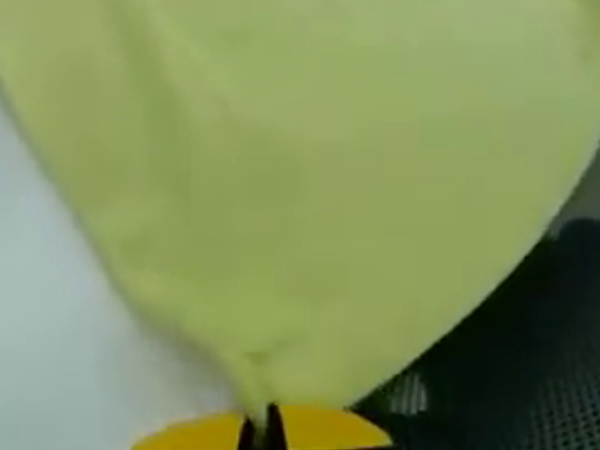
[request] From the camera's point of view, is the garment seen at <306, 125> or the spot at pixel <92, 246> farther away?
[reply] garment seen at <306, 125>
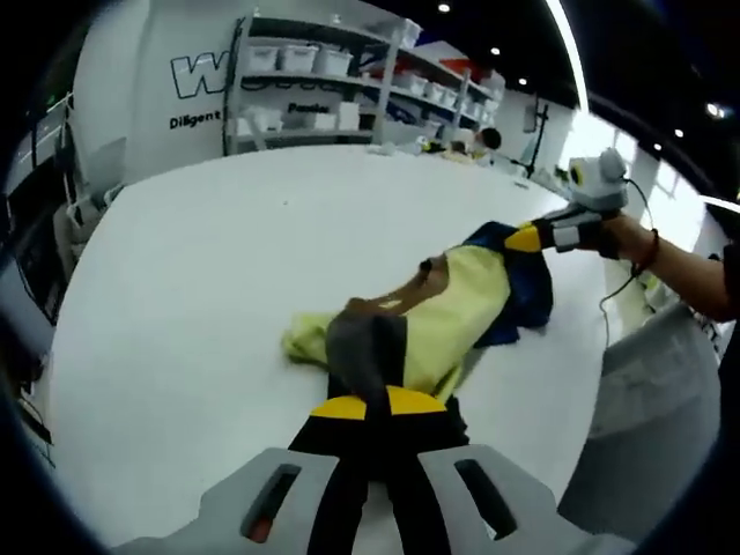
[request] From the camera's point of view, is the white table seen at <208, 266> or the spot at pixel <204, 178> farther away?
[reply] spot at pixel <204, 178>
